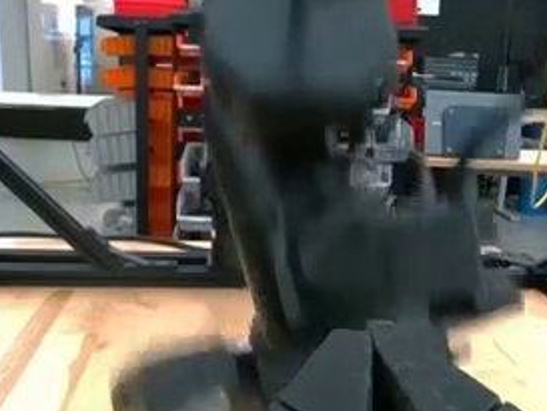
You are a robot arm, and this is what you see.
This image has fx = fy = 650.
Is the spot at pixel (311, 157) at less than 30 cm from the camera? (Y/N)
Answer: Y
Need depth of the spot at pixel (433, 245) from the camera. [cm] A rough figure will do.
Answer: 22 cm
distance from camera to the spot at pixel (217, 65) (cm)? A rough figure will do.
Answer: 21 cm
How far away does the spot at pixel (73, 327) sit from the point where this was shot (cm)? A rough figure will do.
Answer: 62 cm
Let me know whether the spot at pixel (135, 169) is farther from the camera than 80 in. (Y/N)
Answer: Y
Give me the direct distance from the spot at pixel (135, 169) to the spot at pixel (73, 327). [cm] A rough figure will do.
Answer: 211 cm
